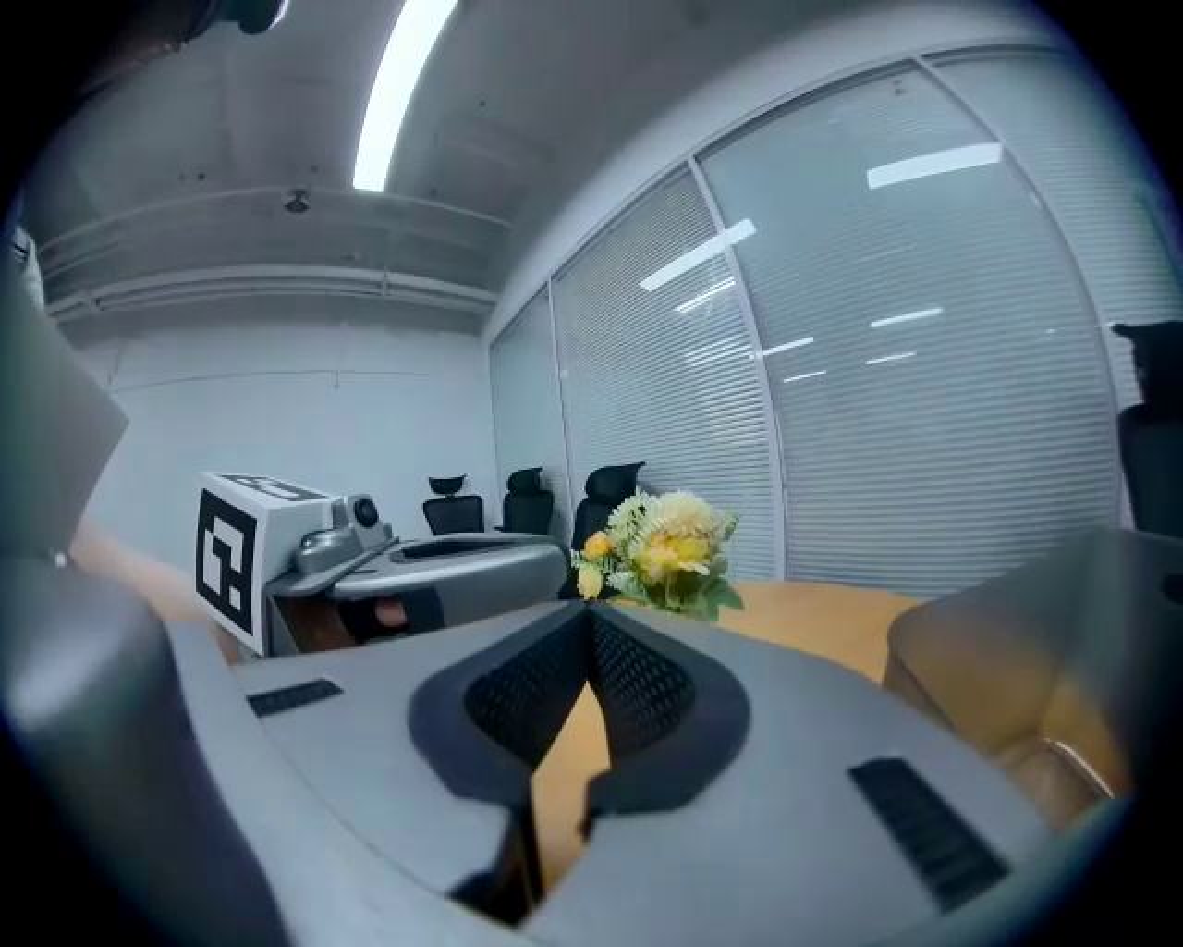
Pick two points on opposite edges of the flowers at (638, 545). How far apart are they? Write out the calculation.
Physical size ≈ 14.4 cm
Opposite edges: (590, 537), (727, 562)
Size in the image = √((727 - 590)² + (562 - 537)²) = 139 px
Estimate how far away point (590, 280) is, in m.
1.322
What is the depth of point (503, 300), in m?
2.120
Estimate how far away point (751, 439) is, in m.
0.814
